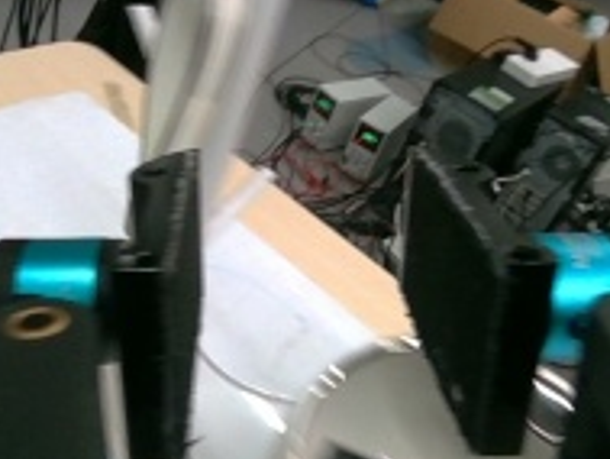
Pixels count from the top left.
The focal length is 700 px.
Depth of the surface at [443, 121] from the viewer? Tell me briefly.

Maybe 59.1 inches.

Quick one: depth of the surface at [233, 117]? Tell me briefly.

It's 9.4 inches away.

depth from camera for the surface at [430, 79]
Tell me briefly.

That's 91.4 inches.

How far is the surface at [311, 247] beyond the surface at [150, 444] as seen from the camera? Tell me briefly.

Looks like 14.6 inches.

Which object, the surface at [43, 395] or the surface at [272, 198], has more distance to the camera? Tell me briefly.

That's the surface at [272, 198].

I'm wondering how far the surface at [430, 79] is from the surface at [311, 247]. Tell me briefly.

Roughly 77.3 inches.

